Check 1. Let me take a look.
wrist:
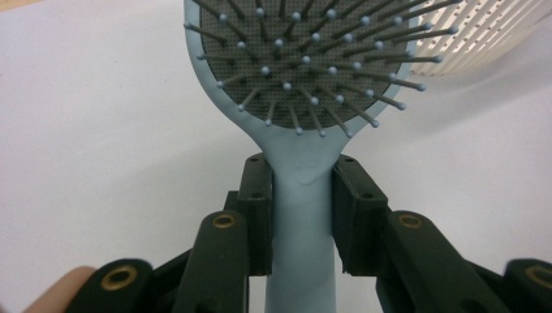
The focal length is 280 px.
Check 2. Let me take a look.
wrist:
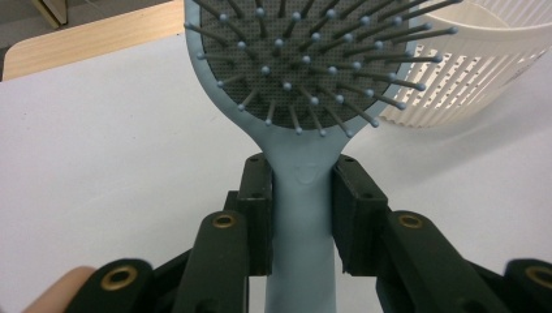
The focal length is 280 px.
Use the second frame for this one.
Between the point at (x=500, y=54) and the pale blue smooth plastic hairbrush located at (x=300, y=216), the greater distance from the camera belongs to the point at (x=500, y=54).
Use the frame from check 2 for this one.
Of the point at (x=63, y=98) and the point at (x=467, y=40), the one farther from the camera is the point at (x=63, y=98).
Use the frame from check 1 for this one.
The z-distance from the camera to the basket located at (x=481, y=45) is 18.0 centimetres.
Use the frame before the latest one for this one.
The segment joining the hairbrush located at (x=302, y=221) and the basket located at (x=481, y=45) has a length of 17.9 centimetres.
